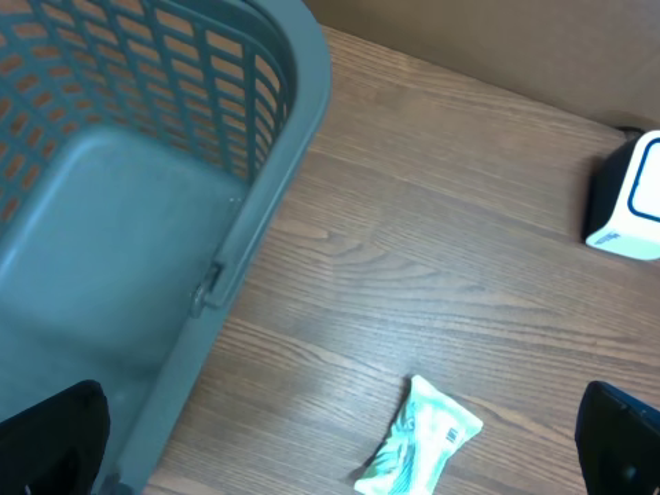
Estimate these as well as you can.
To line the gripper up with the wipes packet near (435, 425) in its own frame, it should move 3.9in right and 10.9in down.
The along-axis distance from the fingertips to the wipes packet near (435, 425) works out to 9.7in.
